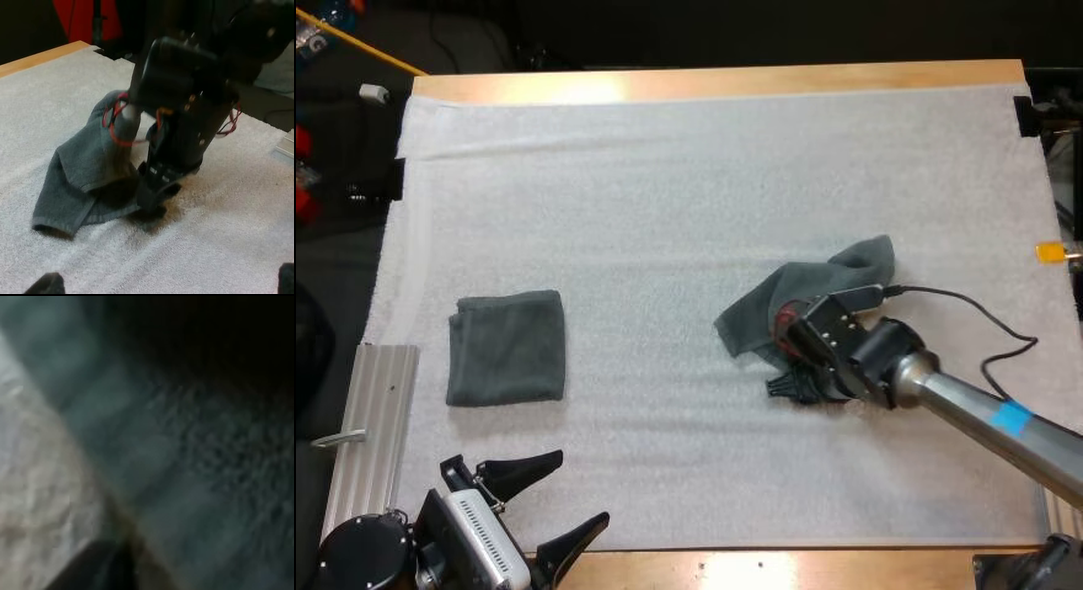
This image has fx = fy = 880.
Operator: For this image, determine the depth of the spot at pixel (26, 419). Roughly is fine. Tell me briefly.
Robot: Approximately 16 cm.
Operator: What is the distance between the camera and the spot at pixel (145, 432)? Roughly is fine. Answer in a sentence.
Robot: I'd say 14 cm.
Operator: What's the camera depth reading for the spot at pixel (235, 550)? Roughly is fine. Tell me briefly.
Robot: Approximately 14 cm.
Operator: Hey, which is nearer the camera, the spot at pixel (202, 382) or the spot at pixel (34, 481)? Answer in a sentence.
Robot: That would be the spot at pixel (202, 382).
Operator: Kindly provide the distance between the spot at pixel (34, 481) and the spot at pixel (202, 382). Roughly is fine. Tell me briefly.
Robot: About 4 cm.
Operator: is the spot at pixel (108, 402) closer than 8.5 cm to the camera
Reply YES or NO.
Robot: NO
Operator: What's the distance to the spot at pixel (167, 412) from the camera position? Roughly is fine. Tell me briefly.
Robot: Roughly 14 cm.
